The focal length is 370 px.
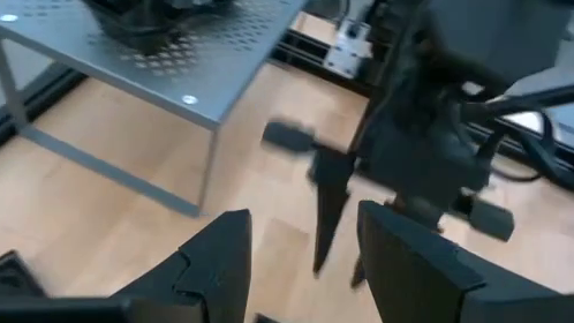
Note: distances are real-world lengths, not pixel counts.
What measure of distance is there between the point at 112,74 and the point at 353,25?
1.705 ft

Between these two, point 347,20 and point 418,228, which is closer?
point 418,228

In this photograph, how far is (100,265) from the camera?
0.34 metres

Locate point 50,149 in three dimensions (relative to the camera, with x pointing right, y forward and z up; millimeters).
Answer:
(-264, 400, 13)

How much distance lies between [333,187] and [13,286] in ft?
0.92

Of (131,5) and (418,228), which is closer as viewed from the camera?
(418,228)

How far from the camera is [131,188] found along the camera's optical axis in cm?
40.0

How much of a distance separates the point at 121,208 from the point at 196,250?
34.7 cm

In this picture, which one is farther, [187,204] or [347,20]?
[347,20]

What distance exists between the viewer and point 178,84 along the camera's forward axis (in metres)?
0.30

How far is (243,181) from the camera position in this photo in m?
0.45

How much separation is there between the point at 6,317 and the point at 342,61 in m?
0.62

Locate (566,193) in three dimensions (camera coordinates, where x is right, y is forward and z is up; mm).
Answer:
(430, 596, -48)

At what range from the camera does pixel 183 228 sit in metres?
0.39

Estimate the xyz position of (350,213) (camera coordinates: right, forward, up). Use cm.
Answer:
(7.7, 46.1, -6.3)

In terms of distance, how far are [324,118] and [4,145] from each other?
404mm

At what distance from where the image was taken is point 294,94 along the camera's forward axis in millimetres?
574

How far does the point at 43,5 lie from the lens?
31.5cm

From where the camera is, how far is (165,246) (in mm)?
372

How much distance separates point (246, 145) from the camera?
0.48 metres

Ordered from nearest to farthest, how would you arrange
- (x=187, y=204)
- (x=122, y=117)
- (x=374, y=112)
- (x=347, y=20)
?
(x=374, y=112), (x=187, y=204), (x=122, y=117), (x=347, y=20)

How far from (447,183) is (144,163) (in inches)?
13.00

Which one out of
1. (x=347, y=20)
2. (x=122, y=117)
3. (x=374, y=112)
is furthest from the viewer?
(x=347, y=20)
